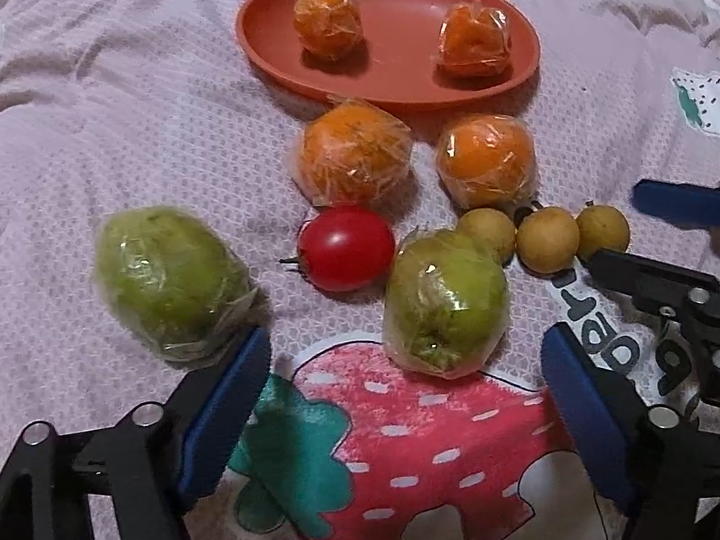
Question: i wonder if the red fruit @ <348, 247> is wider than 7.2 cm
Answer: No.

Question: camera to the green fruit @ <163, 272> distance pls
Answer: 10.5 cm.

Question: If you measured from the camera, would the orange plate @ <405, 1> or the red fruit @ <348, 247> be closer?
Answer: The red fruit.

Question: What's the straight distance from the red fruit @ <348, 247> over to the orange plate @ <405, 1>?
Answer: 17.4 cm.

